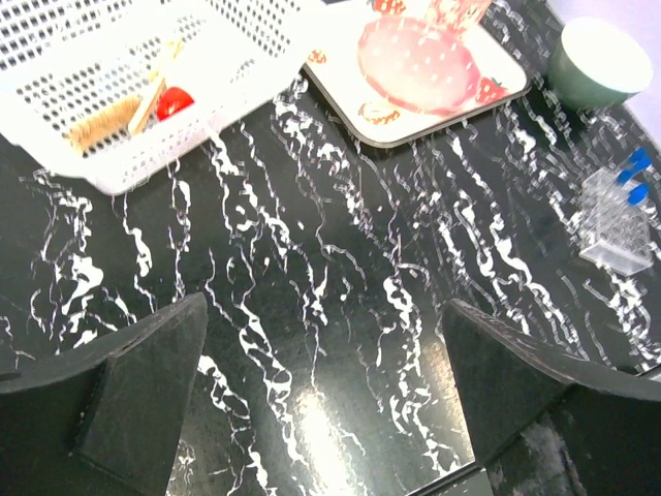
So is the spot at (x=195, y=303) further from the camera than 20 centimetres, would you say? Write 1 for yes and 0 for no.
0
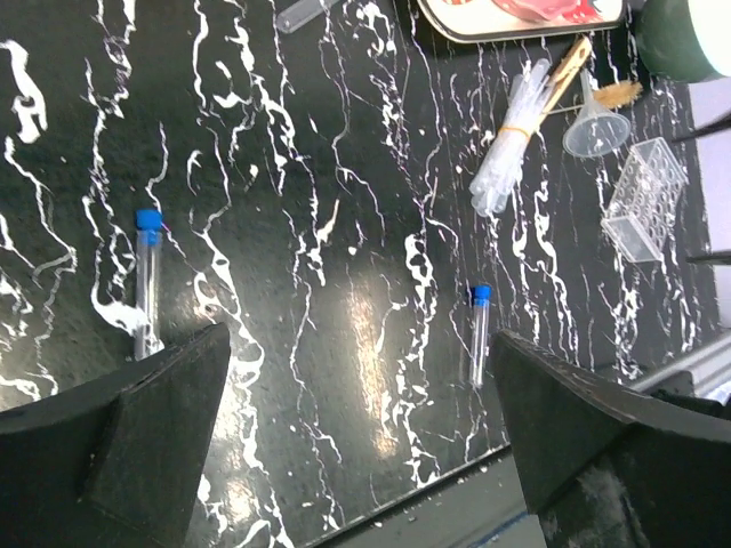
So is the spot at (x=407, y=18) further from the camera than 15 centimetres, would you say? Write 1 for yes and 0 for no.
1
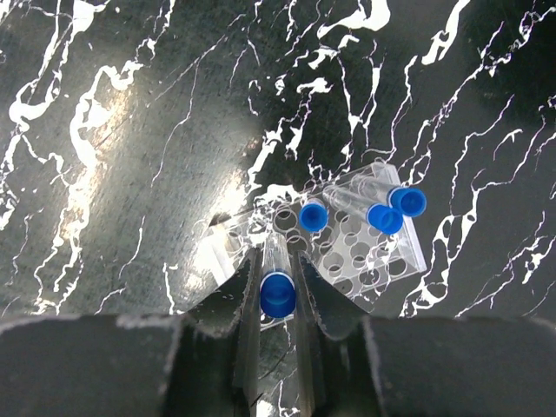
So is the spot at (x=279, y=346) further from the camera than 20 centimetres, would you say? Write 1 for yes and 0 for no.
1
